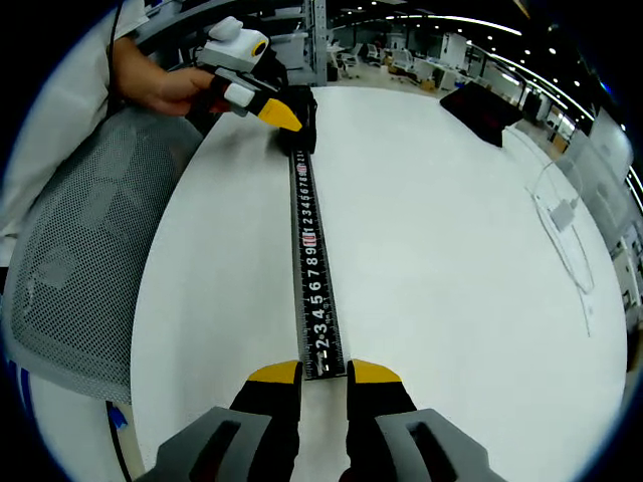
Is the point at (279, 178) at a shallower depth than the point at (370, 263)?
no

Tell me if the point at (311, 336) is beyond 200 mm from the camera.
no

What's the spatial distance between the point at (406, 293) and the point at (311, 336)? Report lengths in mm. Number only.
79

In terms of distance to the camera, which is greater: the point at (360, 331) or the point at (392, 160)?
point at (392, 160)

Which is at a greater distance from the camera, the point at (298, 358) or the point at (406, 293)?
point at (406, 293)

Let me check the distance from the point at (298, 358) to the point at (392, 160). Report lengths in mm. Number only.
243

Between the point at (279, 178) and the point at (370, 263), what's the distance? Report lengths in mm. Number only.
137

